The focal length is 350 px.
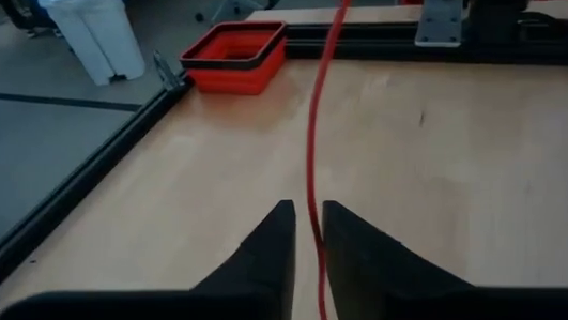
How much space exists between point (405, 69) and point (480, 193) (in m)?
0.200

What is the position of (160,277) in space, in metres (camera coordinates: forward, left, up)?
(0.262, 0.094, -0.090)

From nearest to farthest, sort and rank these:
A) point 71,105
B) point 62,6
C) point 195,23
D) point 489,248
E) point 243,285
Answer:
point 243,285, point 489,248, point 62,6, point 71,105, point 195,23

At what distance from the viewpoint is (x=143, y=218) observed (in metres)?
0.310

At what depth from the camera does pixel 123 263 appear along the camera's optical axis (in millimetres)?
277

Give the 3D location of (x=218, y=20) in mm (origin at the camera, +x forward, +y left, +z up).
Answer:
(2750, 527, 1120)

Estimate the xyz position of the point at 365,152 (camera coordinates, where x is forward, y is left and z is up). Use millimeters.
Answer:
(326, -76, 7)

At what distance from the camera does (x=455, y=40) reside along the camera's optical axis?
39.9 centimetres

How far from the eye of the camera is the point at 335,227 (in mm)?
85

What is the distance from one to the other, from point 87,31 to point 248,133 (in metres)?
2.161

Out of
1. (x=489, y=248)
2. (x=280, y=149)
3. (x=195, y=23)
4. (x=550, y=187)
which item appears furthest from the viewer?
(x=195, y=23)

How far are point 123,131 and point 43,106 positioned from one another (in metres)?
2.340

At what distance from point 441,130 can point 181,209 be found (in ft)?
0.833

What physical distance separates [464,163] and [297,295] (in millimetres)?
180

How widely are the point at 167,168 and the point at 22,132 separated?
221.9 cm

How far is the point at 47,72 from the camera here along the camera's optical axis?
2.651 m

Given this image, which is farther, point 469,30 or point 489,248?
point 469,30

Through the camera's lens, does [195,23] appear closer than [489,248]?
No

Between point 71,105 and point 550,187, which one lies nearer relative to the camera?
point 550,187

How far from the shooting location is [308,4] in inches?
105.54

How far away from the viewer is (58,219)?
32.1cm

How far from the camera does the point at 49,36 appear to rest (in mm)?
3288

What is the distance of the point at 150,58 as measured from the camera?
2.471 meters
